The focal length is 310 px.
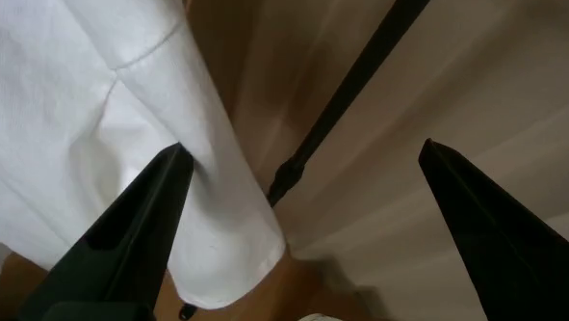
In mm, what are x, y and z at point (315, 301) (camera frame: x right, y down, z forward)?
(120, 542, 1180)

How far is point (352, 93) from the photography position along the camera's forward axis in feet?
0.928

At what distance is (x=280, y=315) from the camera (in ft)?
3.674

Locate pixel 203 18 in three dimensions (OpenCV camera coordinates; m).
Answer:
(-0.175, -0.308, 0.677)

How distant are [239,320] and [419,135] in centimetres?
88.6

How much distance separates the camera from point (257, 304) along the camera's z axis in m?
1.104

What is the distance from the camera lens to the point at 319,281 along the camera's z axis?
1.218 meters

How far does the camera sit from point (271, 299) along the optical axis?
113.3 cm

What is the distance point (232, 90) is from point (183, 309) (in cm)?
73.3

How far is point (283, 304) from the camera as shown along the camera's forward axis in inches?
44.85

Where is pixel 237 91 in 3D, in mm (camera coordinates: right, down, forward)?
(-118, -175, 789)

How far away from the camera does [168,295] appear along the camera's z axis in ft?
3.329

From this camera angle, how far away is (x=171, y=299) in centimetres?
101.2

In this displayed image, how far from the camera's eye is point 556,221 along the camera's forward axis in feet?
1.547
